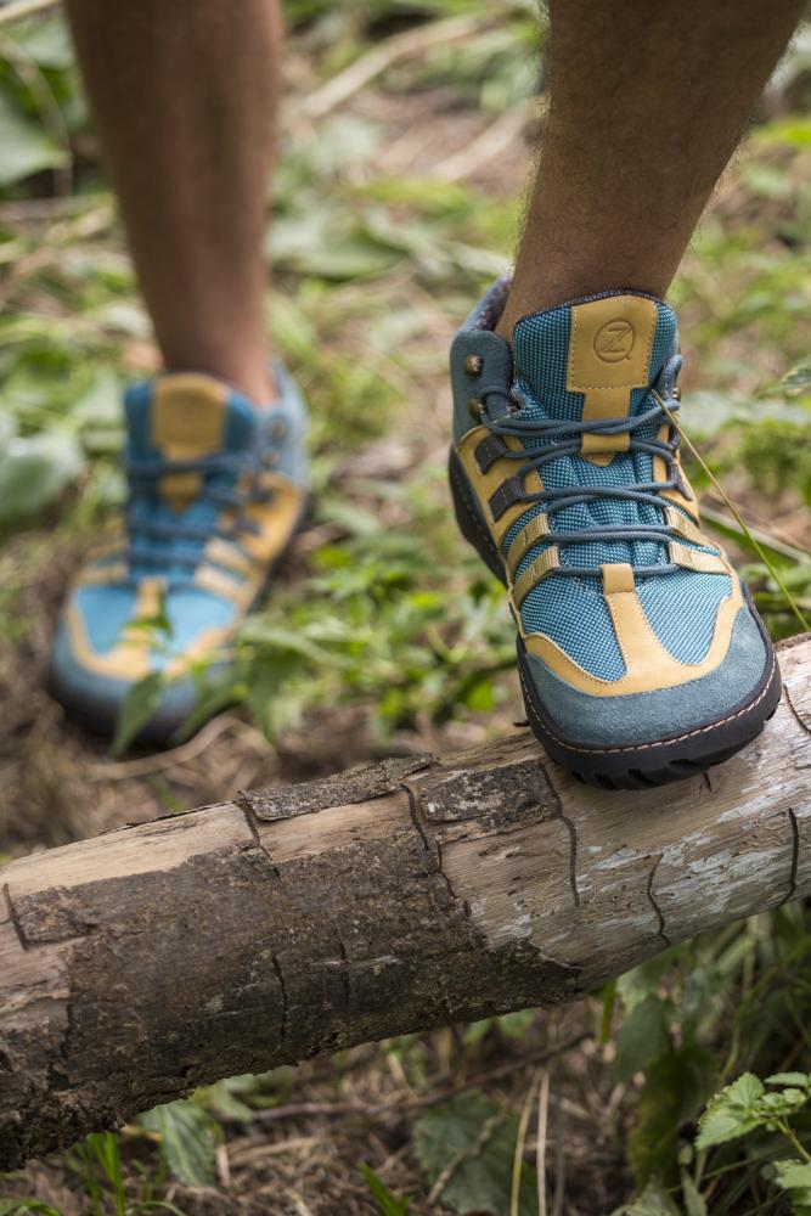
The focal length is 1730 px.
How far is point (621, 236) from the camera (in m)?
0.73
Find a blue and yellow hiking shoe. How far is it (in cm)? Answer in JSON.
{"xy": [603, 542], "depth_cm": 77.2}
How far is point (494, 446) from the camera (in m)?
0.80
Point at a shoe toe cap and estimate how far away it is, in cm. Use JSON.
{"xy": [658, 702], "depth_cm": 72.7}
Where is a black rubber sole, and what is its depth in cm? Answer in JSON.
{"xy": [646, 750], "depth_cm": 71.8}
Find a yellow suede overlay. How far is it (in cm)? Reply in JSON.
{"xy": [638, 642], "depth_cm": 74.7}
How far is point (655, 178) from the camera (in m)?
0.71
